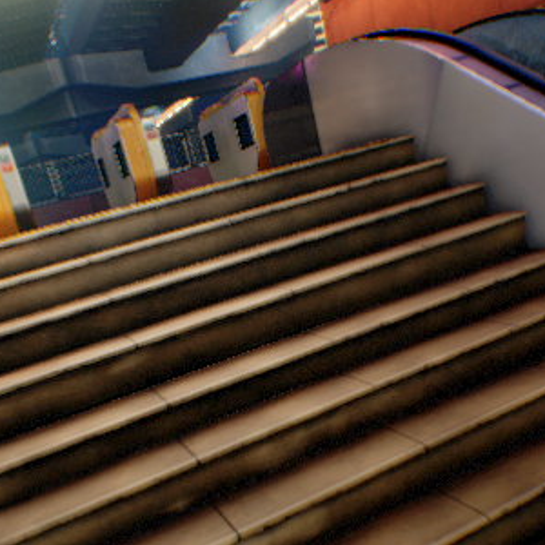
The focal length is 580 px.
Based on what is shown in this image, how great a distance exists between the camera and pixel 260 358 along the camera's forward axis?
3317 millimetres

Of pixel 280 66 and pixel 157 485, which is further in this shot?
pixel 280 66

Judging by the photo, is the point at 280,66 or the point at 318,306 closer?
the point at 318,306

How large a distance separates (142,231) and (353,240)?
5.02 ft

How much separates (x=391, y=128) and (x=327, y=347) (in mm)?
2853

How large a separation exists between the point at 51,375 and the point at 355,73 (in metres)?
4.11

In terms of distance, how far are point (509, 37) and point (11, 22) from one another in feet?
84.3

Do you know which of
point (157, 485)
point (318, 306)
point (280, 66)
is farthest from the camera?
point (280, 66)

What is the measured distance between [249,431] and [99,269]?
1.68 metres

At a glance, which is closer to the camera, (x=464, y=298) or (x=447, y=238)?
(x=464, y=298)

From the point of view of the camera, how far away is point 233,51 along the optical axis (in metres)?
38.1

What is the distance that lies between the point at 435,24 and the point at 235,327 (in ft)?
29.8

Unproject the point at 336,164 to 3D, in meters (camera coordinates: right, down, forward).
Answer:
(0.52, -0.84, 5.02)

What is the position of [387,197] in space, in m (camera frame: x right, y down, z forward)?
(0.90, -0.55, 4.81)

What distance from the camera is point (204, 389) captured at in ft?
9.93

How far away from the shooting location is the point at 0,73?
3292 centimetres

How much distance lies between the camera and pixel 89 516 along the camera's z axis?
8.05ft

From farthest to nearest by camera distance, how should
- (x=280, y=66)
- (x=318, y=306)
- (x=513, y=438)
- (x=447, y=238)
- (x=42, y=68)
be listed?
1. (x=280, y=66)
2. (x=42, y=68)
3. (x=447, y=238)
4. (x=318, y=306)
5. (x=513, y=438)

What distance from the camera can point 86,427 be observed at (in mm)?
2836

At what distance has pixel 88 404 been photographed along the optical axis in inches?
123

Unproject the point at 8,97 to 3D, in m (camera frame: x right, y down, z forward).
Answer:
(-14.44, -9.21, 33.06)

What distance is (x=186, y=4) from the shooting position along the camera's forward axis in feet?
94.5

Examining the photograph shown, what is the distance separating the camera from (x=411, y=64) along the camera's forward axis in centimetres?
512
